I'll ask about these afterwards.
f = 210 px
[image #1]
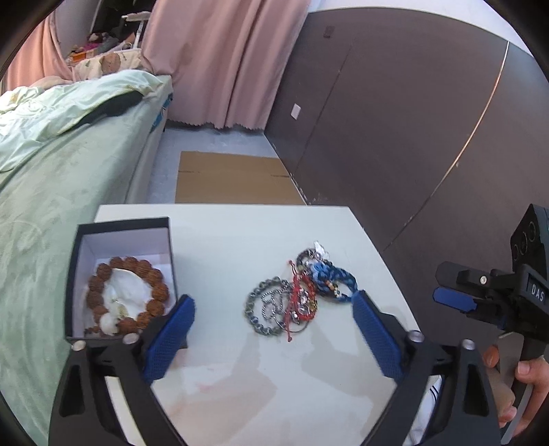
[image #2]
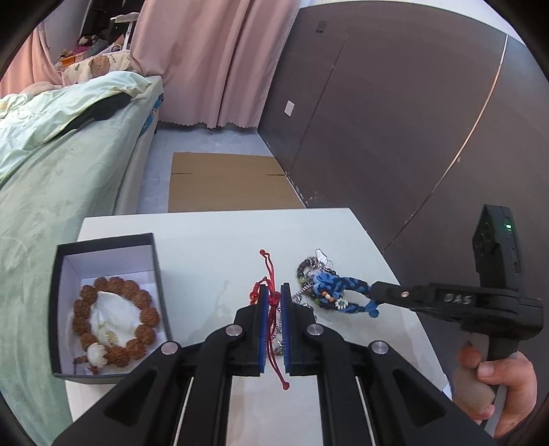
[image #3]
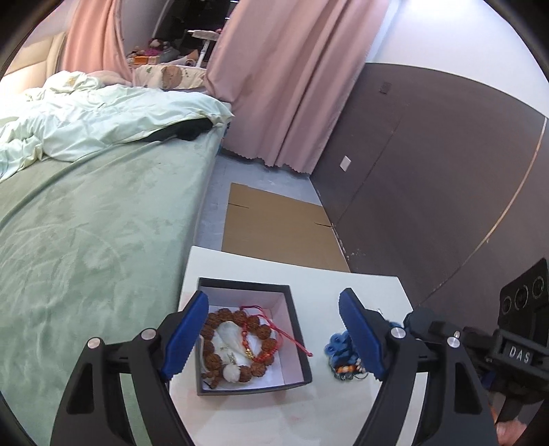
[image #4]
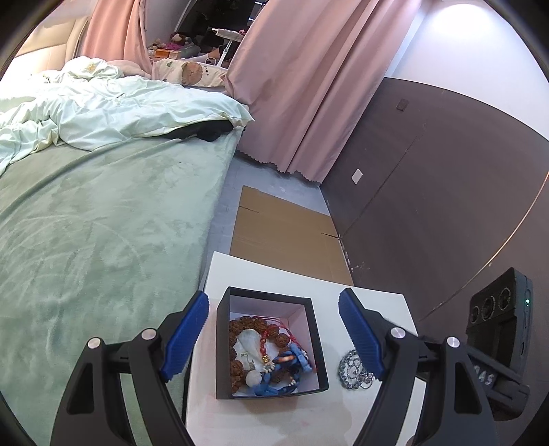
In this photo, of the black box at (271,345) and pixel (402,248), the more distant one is pixel (402,248).
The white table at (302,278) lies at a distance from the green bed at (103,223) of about 34.4 cm.
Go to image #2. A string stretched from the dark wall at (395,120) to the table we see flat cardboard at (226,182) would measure 85.0 cm.
